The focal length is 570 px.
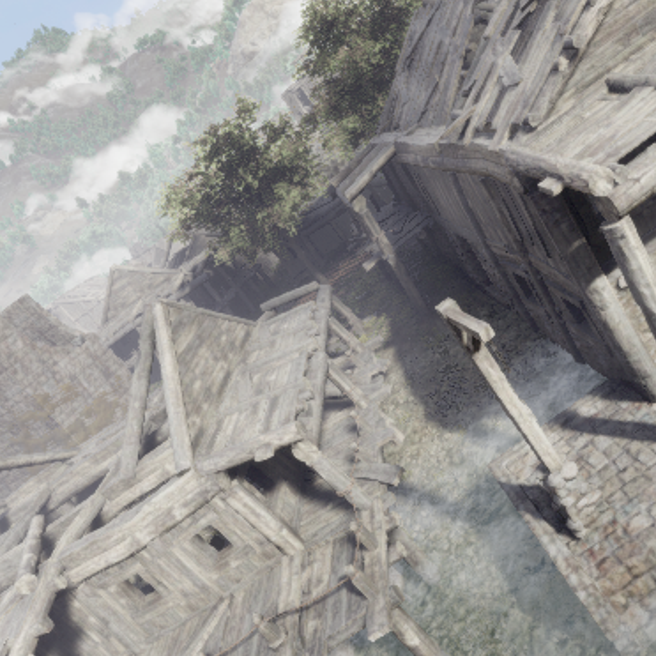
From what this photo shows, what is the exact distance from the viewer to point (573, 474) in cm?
962

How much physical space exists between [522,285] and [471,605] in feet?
25.4

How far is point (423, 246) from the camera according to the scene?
989 inches

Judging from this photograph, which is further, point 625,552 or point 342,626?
point 342,626

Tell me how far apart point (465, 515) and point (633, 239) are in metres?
8.35

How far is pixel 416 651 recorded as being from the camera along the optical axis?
1101cm

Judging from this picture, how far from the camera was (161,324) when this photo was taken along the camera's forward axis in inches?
604

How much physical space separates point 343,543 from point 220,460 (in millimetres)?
3314

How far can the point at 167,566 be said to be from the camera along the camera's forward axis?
45.5 ft

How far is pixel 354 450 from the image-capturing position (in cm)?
1436

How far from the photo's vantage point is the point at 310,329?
60.0 ft

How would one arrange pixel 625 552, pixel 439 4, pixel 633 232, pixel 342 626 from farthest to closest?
pixel 439 4 > pixel 342 626 > pixel 625 552 > pixel 633 232

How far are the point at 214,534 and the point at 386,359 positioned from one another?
26.7 ft

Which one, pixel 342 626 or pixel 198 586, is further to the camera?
pixel 198 586

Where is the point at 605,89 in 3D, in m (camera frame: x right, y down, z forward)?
(5.05, -4.36, 9.77)

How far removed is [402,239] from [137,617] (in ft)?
45.5

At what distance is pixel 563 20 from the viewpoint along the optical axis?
9683mm

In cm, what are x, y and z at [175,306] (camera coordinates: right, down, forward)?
(-433, -68, 1645)

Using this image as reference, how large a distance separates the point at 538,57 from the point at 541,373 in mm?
8862

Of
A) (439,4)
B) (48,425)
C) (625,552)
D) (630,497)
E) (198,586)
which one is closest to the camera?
(625,552)

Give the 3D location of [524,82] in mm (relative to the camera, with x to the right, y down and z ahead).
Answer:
(3740, -4692, 10279)

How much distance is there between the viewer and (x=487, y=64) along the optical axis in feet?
40.4

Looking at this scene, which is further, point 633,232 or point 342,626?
point 342,626
